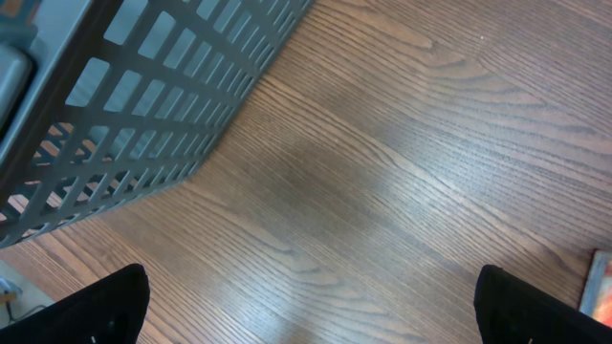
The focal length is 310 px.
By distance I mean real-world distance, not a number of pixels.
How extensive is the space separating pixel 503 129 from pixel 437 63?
10.0cm

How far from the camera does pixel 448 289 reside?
344mm

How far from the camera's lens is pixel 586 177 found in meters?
0.316

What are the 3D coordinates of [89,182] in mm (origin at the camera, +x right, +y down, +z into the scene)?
(-148, 6, 209)

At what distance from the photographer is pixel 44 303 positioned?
1.429ft

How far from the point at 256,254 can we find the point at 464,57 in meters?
0.325

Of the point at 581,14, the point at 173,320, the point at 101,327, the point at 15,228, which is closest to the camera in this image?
the point at 101,327

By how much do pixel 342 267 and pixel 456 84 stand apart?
24.0 centimetres

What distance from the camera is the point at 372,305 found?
14.11 inches

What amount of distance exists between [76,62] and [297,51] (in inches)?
10.39

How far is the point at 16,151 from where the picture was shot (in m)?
0.136

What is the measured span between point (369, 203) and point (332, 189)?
0.045 meters

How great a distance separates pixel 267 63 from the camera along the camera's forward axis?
34.8 centimetres

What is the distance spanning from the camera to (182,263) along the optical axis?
397 millimetres

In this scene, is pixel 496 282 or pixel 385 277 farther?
pixel 385 277

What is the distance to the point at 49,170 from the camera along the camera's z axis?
6.32 inches

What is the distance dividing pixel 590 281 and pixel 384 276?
0.208 metres

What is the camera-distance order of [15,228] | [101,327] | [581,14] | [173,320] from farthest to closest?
[173,320], [581,14], [15,228], [101,327]

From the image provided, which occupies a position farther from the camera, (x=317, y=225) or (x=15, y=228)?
(x=317, y=225)

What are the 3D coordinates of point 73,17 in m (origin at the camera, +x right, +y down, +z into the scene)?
(-0.093, -0.062, 0.122)

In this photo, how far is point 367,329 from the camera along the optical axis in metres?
0.361

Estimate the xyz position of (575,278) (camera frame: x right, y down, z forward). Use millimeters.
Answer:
(280, 110, 321)

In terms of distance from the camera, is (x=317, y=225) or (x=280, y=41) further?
(x=317, y=225)
